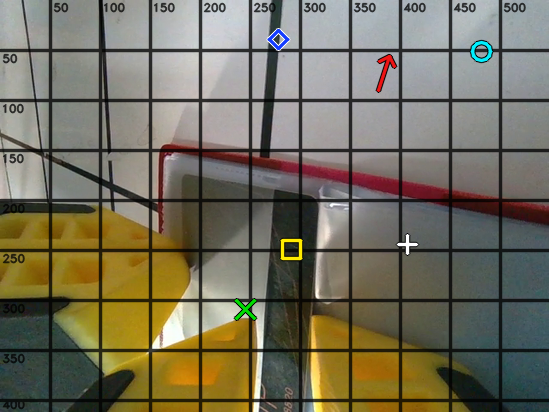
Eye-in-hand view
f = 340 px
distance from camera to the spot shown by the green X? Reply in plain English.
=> The spot shown by the green X sits 11.0 cm from the camera.
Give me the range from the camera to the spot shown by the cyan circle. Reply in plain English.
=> The estimated depth of the spot shown by the cyan circle from the camera is 6.1 cm.
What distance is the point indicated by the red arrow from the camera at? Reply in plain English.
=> The point indicated by the red arrow is at a depth of 7.2 cm.
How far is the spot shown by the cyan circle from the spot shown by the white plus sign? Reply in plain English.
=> The spot shown by the cyan circle and the spot shown by the white plus sign are 4.0 cm apart.
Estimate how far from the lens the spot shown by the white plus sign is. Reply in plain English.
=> Relative to the camera, the spot shown by the white plus sign sits at a depth of 7.4 cm.
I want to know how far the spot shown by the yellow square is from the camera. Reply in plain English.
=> The camera is separated from the spot shown by the yellow square by 9.4 cm.
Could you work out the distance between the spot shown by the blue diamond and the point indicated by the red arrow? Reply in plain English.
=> Going straight from the spot shown by the blue diamond to the point indicated by the red arrow covers 3.2 cm.
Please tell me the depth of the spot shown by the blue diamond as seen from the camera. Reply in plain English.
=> The distance between the camera and the spot shown by the blue diamond comes out to 8.9 cm.
